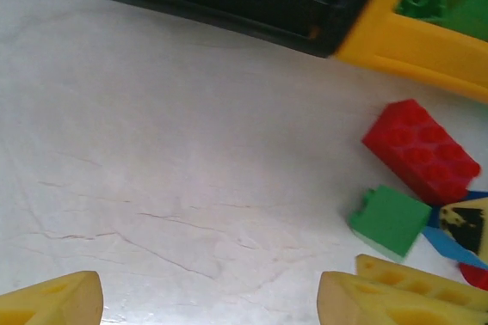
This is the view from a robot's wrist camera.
Would a small rightward step of the gripper, as seen by the wrist camera, shrink its side-to-side gap to the red lego @ column 404, row 137?
yes
Gripper yanks the red lego @ column 404, row 137 sideways, camera view: which way does it go, right or left?
left
